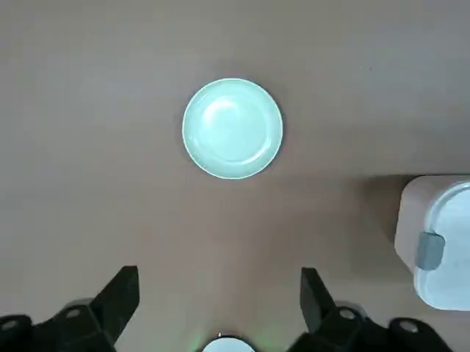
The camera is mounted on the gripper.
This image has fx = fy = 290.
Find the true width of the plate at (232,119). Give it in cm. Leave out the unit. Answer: 20.2
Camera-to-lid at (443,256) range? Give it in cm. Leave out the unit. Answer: 47.4
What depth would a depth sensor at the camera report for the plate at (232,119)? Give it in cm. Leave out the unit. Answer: 58.0
